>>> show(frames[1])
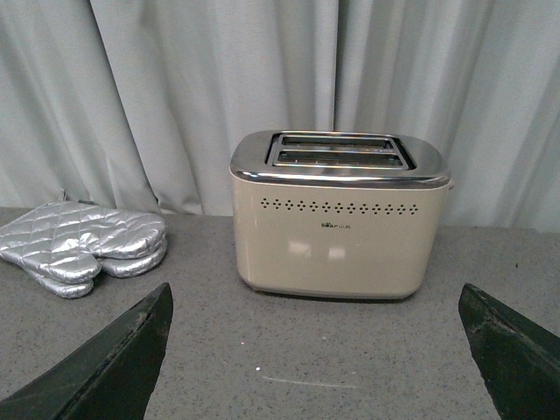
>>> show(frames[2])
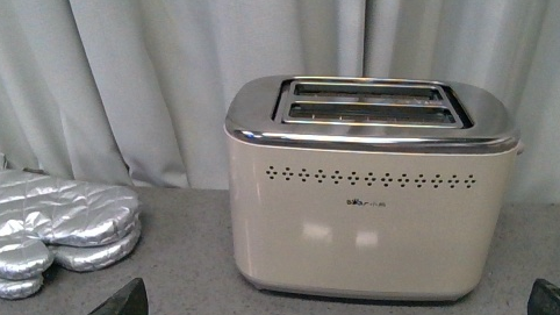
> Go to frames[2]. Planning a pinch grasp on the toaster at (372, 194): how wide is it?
233 mm
